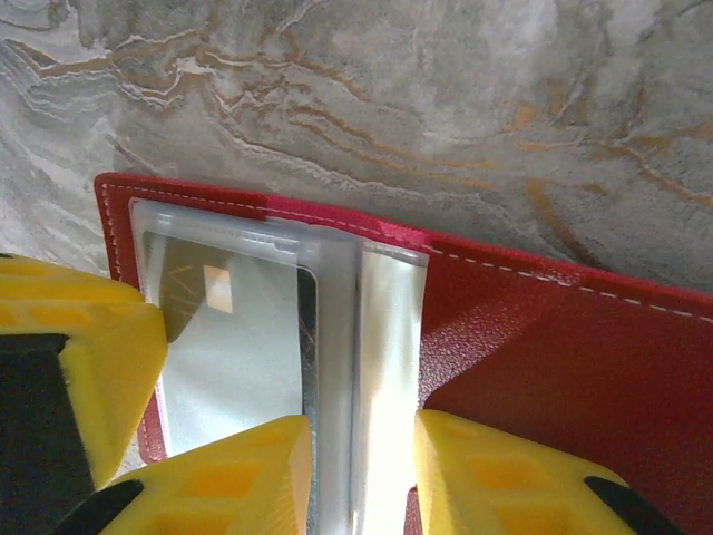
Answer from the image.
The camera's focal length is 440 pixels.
quick check: pixel <377, 344> or pixel <622, 164> closer to cam? pixel <622, 164>
I'd like the distance from the camera to the bare red leather at pixel <557, 346>. around 0.074 metres
distance camera the pocket at pixel <384, 334> around 0.092 metres
which is nearer, pixel <7, 255> or pixel <363, 47> pixel <363, 47>
Now find how far the pocket at pixel <384, 334> is from the credit card at pixel <240, 357>. around 0.038 metres
Estimate the true distance between the bare red leather at pixel <557, 346> and pixel <7, 255>. around 0.137 metres
Judge whether the credit card at pixel <240, 357> lies more than 0.071 metres away from the camera. Yes or no? yes
